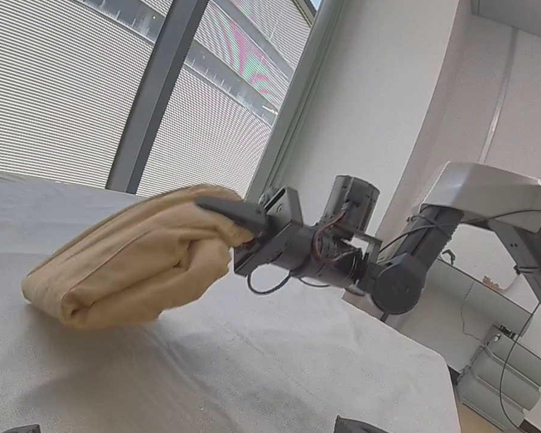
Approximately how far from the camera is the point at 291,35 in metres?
2.11

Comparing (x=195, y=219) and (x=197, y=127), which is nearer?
(x=195, y=219)

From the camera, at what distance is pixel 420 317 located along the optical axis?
2472mm

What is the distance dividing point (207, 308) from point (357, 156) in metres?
1.82

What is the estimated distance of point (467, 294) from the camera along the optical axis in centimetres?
235.2

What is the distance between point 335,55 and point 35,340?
97.07 inches

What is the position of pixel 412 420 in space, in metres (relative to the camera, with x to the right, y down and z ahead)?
(0.283, 0.353, 0.498)

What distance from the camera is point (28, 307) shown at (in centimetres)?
29.7

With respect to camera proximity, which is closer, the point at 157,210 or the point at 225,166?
the point at 157,210

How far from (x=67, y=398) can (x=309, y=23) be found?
264.6 centimetres

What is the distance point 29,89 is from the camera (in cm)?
93.2

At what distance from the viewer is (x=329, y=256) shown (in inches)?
13.81

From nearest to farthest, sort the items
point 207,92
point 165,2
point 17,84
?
point 17,84
point 165,2
point 207,92

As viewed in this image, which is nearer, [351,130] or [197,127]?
[197,127]

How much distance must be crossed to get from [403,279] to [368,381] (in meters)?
0.34

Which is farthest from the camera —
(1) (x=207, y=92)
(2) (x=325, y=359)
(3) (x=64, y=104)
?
(1) (x=207, y=92)

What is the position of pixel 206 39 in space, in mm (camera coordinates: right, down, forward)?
(-284, -921, 1523)

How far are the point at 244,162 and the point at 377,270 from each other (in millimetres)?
1825

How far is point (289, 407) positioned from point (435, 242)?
0.901ft

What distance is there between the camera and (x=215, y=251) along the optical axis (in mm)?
265

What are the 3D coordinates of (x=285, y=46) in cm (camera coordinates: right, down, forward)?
(14.7, -114.9, 208.6)

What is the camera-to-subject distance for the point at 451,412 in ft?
2.05

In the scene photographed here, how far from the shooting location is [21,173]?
1.00 meters
